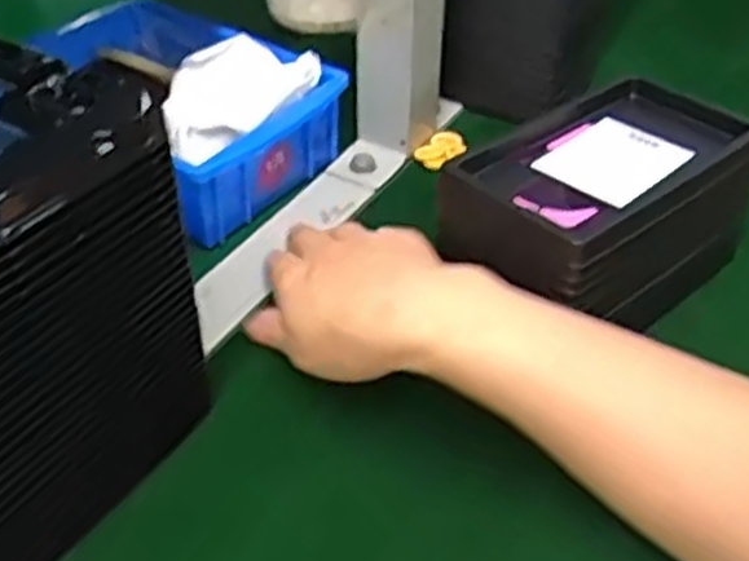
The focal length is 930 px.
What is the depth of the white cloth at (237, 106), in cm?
59.4
